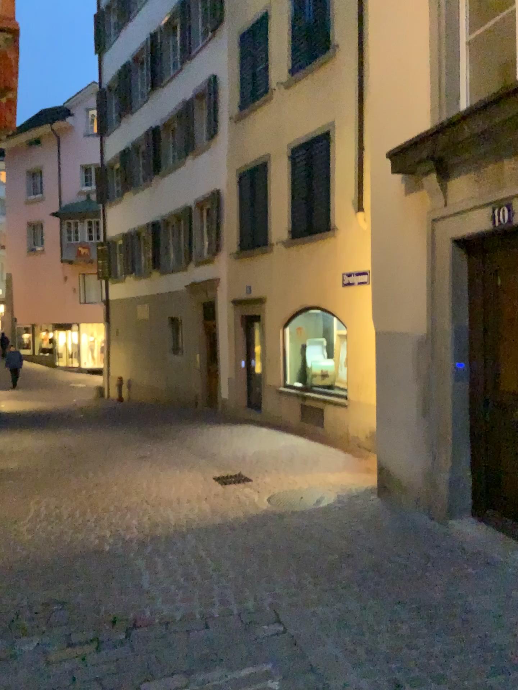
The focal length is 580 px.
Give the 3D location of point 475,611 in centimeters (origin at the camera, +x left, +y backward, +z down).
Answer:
(-118, -313, 150)

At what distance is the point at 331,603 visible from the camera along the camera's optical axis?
331 centimetres

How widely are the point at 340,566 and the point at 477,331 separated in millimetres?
2153

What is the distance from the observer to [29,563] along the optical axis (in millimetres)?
4094

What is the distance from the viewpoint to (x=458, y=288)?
4676mm

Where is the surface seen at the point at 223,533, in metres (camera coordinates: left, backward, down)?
(0.27, -4.60, 1.57)

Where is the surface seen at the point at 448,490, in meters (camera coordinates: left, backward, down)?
(-1.59, -4.81, 1.28)

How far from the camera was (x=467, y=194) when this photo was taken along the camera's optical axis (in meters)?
4.41

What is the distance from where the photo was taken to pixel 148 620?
319 cm

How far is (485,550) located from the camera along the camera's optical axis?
407cm

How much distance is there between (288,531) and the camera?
15.2 feet

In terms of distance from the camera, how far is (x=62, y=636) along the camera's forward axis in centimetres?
305

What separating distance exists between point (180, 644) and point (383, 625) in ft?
3.47

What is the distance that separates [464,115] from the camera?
4.04 m
